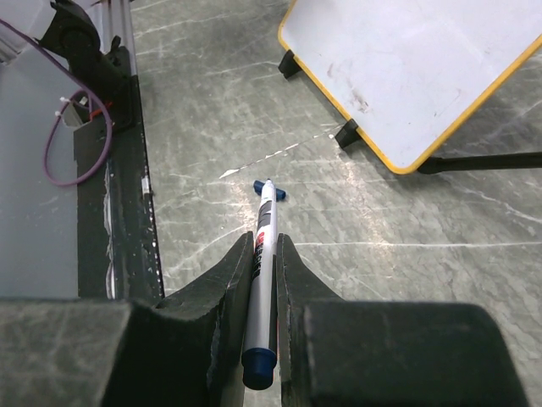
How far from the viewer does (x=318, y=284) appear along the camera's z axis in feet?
0.304

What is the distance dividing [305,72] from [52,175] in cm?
42.8

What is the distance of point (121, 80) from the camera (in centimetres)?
54.8

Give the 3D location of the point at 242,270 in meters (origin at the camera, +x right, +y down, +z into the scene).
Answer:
(-0.011, 0.022, 0.105)

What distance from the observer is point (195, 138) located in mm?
481

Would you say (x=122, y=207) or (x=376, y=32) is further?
(x=122, y=207)

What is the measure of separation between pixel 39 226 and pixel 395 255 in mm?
501

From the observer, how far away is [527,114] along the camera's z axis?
35.9 cm

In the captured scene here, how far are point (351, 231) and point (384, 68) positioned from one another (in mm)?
180

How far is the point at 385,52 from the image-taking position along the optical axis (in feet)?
1.167

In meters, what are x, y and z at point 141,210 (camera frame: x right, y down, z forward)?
(-0.187, 0.012, 0.454)

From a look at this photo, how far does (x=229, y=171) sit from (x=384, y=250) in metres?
0.218

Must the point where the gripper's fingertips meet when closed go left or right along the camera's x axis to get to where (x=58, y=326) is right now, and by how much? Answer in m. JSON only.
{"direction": "left", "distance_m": 0.016}

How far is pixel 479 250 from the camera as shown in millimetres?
319

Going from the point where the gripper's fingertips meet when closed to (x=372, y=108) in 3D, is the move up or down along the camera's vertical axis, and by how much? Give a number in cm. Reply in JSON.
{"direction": "up", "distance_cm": 12.2}

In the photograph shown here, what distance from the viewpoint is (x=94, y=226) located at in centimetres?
46.3

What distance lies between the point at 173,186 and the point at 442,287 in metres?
0.348

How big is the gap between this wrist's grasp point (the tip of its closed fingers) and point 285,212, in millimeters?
244

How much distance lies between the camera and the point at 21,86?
66.3cm

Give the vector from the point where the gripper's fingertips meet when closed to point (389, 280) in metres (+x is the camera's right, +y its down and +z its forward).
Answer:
(0.117, 0.060, 0.182)

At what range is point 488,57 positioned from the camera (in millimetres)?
283

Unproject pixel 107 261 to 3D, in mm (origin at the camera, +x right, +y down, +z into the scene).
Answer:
(-222, 78, 432)

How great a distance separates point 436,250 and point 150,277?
1.074 ft

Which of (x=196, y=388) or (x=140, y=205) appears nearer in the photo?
(x=196, y=388)

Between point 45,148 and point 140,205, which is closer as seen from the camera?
point 140,205

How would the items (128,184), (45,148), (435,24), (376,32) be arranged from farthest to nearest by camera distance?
(45,148) > (128,184) > (376,32) > (435,24)

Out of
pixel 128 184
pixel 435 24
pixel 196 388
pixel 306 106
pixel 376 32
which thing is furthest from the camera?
pixel 128 184
